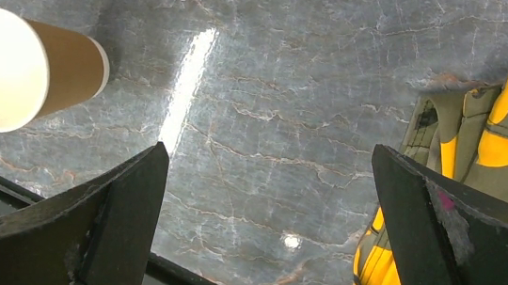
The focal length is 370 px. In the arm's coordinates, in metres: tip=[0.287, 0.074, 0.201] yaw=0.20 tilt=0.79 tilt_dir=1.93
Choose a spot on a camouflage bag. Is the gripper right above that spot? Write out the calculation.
Camouflage bag: at (498, 139)
Going straight down, the gripper lands at: (304, 107)
Gap right in the picture ≈ 0.145 m
Gap up in the picture ≈ -0.017 m
Picture right, in the arm's axes = (cos(yaw), sin(yaw)) = (cos(0.20), sin(0.20)) = (0.980, 0.199)
Picture up, in the arm's axes = (-sin(yaw), cos(yaw)) = (-0.199, 0.980)
Move = gap right × picture right + gap up × picture up = 0.145 × (0.980, 0.199) + (-0.017) × (-0.199, 0.980) = (0.145, 0.012) m
Goal = tip + move = (0.287, 0.074) + (0.145, 0.012) = (0.432, 0.086) m
Distance to move = √(0.145² + 0.012²) = 0.145 m
Lined up (within 0.02 m)? 0.145 ≥ 0.02, so no
